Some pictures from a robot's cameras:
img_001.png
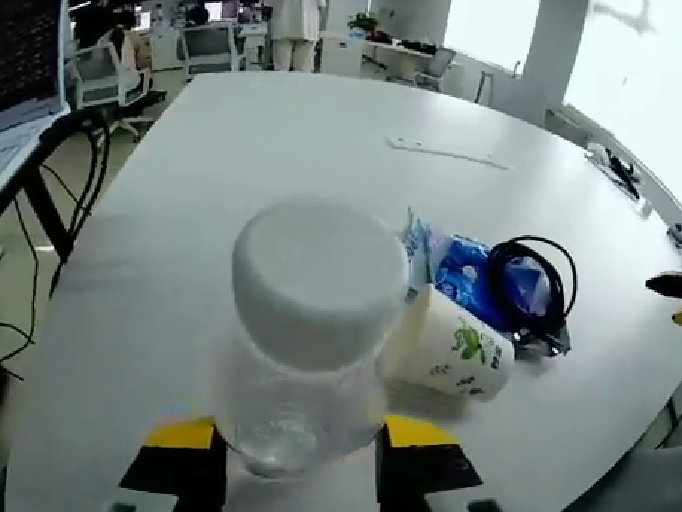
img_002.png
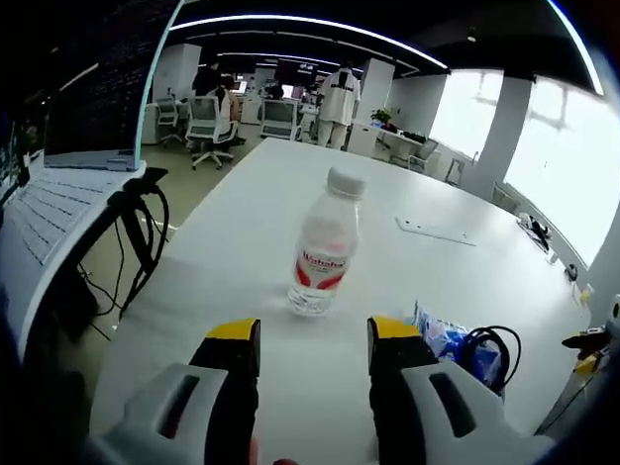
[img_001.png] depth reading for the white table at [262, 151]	45.2 centimetres.
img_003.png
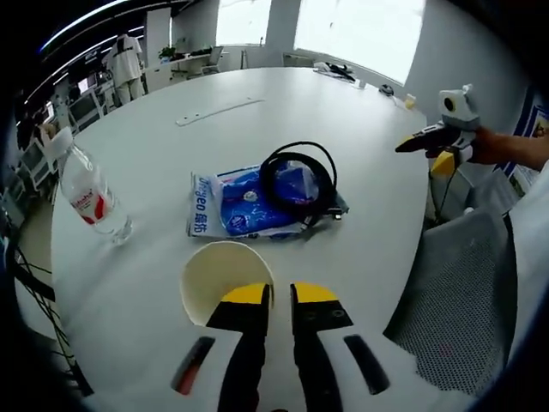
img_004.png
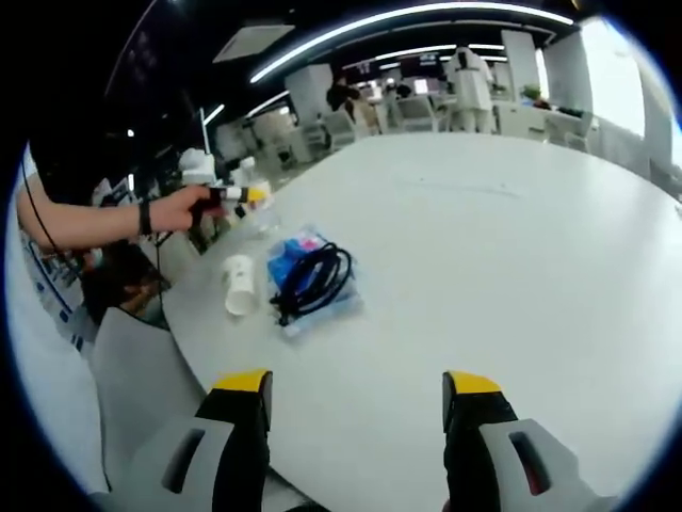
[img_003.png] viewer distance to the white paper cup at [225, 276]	12.1 centimetres.
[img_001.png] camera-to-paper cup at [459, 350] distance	18.8 centimetres.
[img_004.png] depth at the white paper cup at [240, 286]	30.2 centimetres.
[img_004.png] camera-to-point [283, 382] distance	22.7 centimetres.
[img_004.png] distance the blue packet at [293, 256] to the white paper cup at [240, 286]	9.9 centimetres.
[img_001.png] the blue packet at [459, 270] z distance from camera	29.7 centimetres.
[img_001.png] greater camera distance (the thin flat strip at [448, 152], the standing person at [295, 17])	The standing person.
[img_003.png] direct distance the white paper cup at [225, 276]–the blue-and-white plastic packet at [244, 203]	12.1 centimetres.
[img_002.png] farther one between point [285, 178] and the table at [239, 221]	Point [285, 178].
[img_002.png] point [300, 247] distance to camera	18.1 centimetres.
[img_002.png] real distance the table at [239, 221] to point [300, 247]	22.4 centimetres.
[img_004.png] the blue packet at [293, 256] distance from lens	35.5 centimetres.
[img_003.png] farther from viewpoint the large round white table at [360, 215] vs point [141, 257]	The large round white table at [360, 215].
